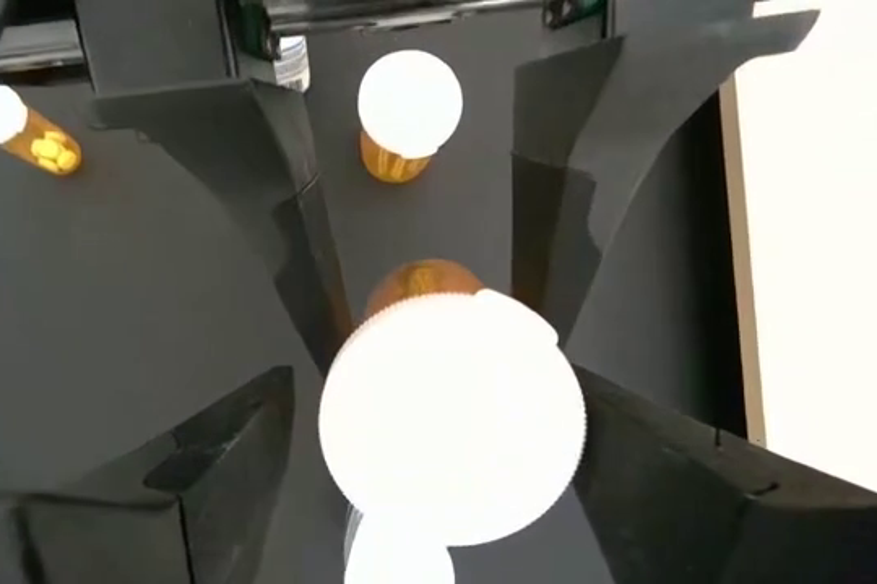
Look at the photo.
Q1. how wide would u say the white cap is
Report lengths in centimeters. Reply in plain English.
A1. The true width of the white cap is 4.6 cm.

